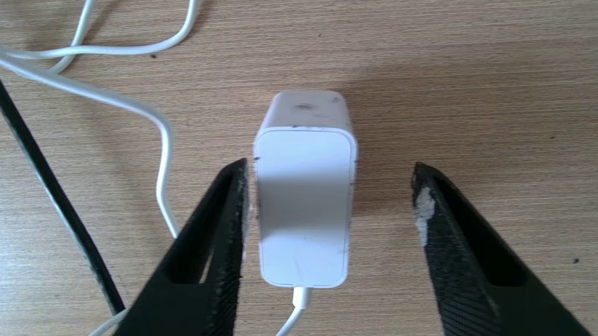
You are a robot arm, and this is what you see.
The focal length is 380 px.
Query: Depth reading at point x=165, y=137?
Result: Around 146mm.
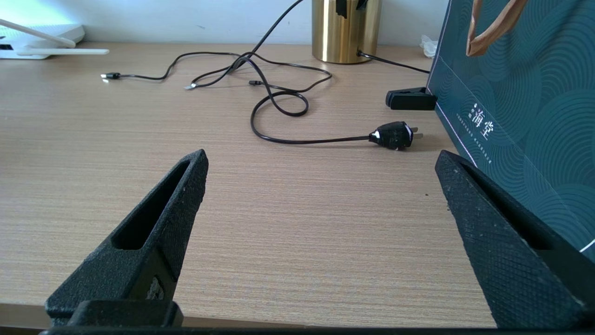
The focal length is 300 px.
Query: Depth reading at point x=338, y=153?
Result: Around 340mm.
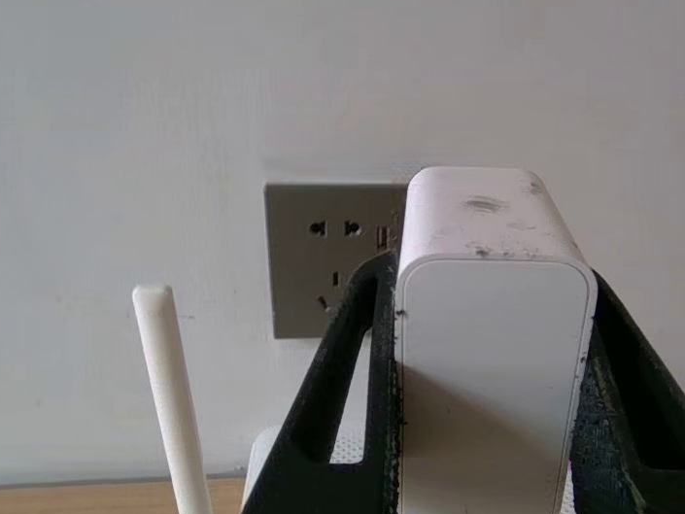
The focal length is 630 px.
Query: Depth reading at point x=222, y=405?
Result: Around 377mm.
